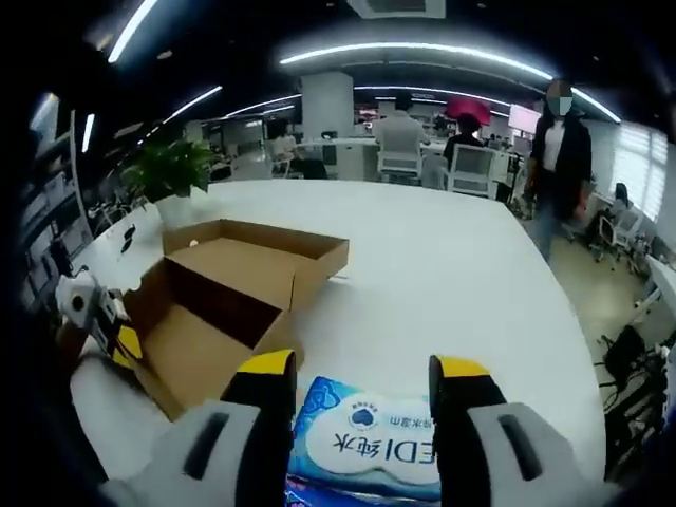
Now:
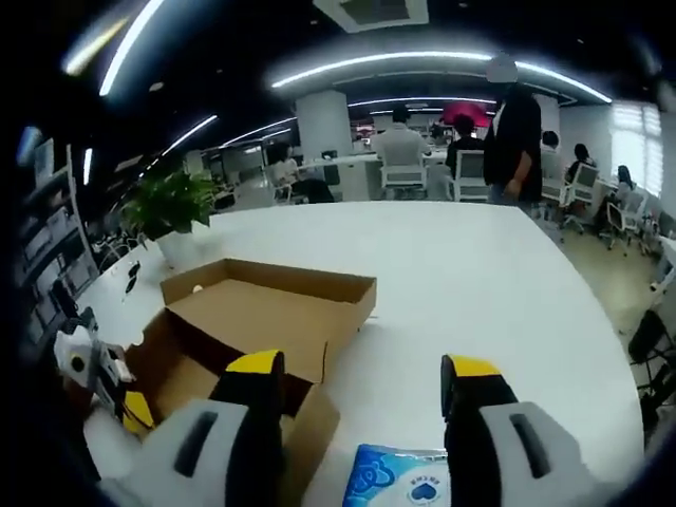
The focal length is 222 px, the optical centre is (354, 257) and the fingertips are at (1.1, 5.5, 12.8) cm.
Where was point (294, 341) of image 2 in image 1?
[272, 282]
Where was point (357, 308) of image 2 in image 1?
[327, 260]
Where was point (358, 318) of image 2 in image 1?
[328, 269]
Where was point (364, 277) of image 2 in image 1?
[338, 238]
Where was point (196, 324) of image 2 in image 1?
[193, 269]
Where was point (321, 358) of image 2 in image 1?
[290, 289]
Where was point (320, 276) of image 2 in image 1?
[298, 235]
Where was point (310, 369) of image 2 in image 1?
[281, 300]
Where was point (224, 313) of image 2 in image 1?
[217, 261]
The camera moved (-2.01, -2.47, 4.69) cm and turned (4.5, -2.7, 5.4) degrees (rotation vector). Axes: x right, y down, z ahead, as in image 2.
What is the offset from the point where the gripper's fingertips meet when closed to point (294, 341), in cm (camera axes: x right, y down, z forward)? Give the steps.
Same point in image 1: (272, 282)
Lens distortion: too large to triangulate
Depth by eye ≈ 20.2 cm
Right of the camera ≈ -6.0 cm
Down from the camera ≈ 8.3 cm
Offset = (right, down, depth) - fingertips = (-6.0, 8.3, 20.2) - (1.1, 5.5, 12.8) = (-7.1, 2.8, 7.4) cm
If I closed now, would that point be between the fingertips? no
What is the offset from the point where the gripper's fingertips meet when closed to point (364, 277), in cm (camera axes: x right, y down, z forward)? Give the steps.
Same point in image 1: (338, 238)
Lens distortion: small
Without the rotation = (338, 238) rotated by (-4.5, 2.7, -5.4) degrees = (348, 257)
Parallax in y = 257 - 277 = -20 px
Pixels from centre = 257 - 257 = 0 px
Depth = (focal length * move down - pixels from centre * move ahead) / parallax = (222 * (-2.47) - 0 * 4.69) / (-20) = (-548.34 - 0) / (-20) = -548.34 / (-20) = 27.4 cm
Right of the camera = (x - centre x) * depth / focal length = (364 - 354) * 27.4 / 222 = 1.2 cm
Down from the camera = (y - centre y) * depth / focal length = (277 - 257) * 27.4 / 222 = 2.5 cm
Offset = (right, down, depth) - fingertips = (1.2, 2.5, 27.4) - (1.1, 5.5, 12.8) = (0.1, -3.0, 14.6) cm
If I closed now, would that point be between the fingertips? no
